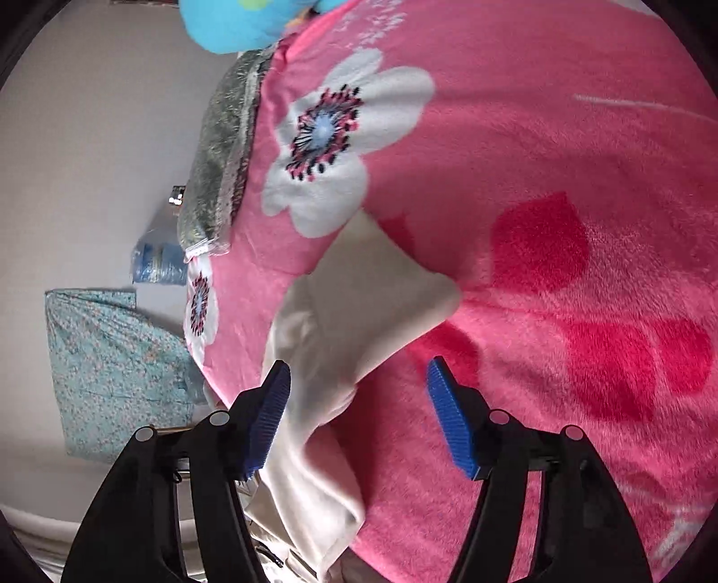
Between point (x=553, y=251) and point (x=428, y=219), how much farther out is the latter, in millimeters? A rough figure will do. Answer: 53 millimeters.
How far is point (x=132, y=395) from where the picture was taken, in millimeters? A rough figure will do. Answer: 1356 millimeters.
What distance is point (x=403, y=123) from the camera at, in millimeters? A rough figure will do. Answer: 167 millimeters.
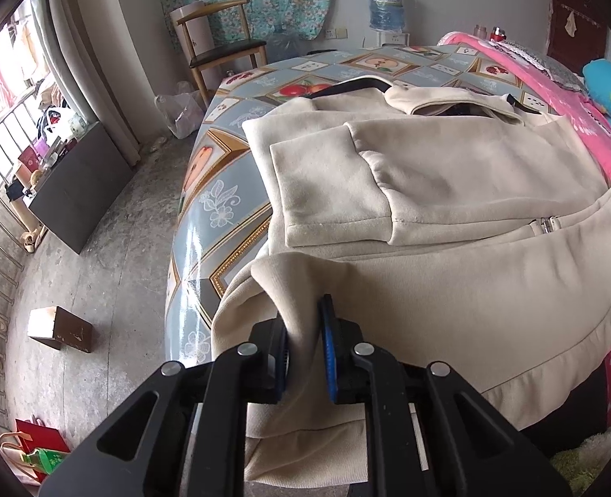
Between point (x=400, y=260) and point (x=332, y=77), how much farther out is the latter, in millimeters? A rough figure will do. Answer: 213 millimeters.
How far is point (x=389, y=368) from where the picture was taken, in millimeters? A rough figure will do. Answer: 65 millimeters.
What distance is point (x=505, y=313) from the camera at, in millimeters? A rough figure will do. Answer: 110 millimeters.
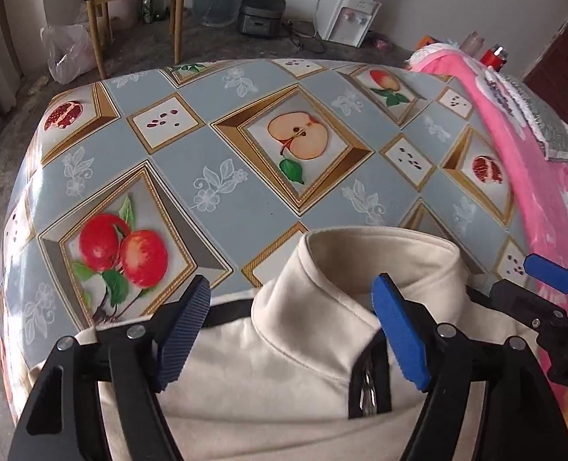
How far is point (x=198, y=163) from where the picture was taken, in millimeters? A rough figure will do. Answer: 236 millimeters.
What distance is point (x=501, y=337) from the camera at, in millimeters? A rough figure will do. Answer: 211 millimeters.
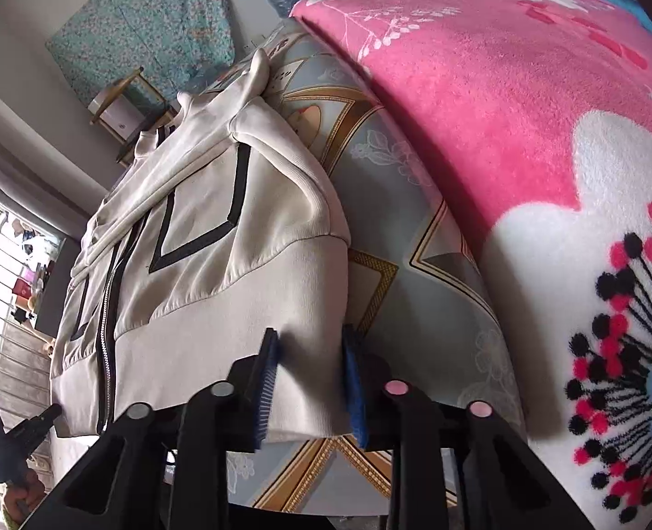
How far is point (x=140, y=58) from where the picture was taken, in millimeters? A rough figure will do. Answer: 1216 millimeters.
What distance is point (x=120, y=391) from the camera at, in millimeters? A rough figure will do. Answer: 173 millimeters.
